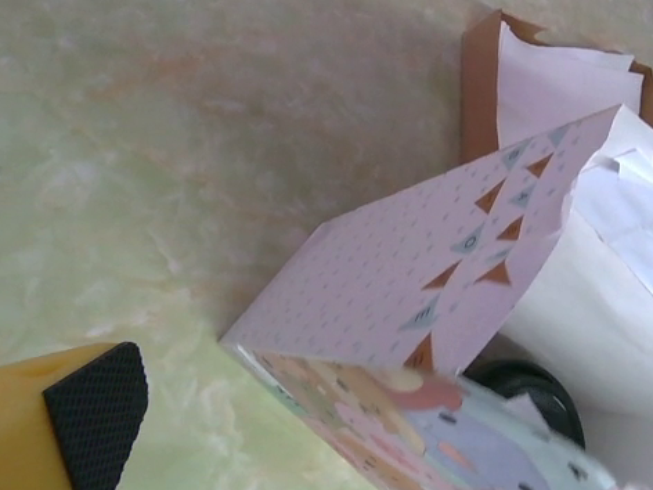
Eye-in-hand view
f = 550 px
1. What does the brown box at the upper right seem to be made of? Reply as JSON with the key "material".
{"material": "cardboard"}
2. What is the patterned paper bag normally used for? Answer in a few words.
Holding or carrying gifts
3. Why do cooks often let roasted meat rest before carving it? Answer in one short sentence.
Resting helps the meat keep more of its juices when it is cut.
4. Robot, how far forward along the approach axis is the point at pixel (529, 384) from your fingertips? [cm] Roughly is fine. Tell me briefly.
14 cm along the approach axis.
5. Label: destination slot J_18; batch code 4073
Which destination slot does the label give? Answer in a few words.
Slot J_18
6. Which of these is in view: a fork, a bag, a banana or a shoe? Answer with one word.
Bag
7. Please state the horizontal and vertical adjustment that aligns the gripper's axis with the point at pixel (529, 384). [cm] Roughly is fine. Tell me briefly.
The offset is 7 cm right and 18 cm down.
